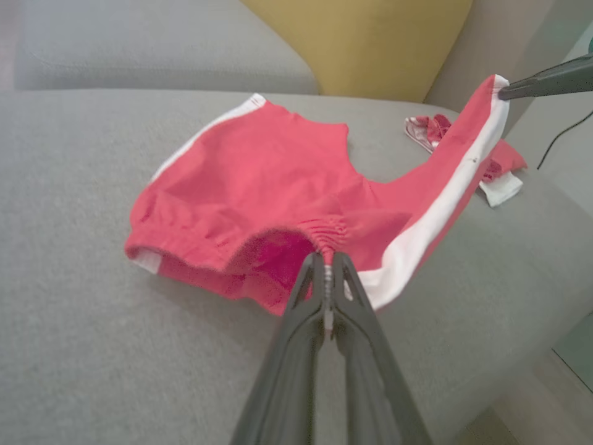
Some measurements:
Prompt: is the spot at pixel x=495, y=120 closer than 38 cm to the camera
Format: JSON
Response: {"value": true}

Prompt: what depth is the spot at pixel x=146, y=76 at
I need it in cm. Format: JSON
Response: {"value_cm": 55}

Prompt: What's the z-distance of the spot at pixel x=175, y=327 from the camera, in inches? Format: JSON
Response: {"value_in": 8}

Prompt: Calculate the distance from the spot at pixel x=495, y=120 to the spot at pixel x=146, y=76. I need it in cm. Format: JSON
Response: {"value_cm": 55}

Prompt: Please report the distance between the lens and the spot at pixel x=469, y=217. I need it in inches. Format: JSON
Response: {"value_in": 15}

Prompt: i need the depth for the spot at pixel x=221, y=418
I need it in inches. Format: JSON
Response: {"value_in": 7}

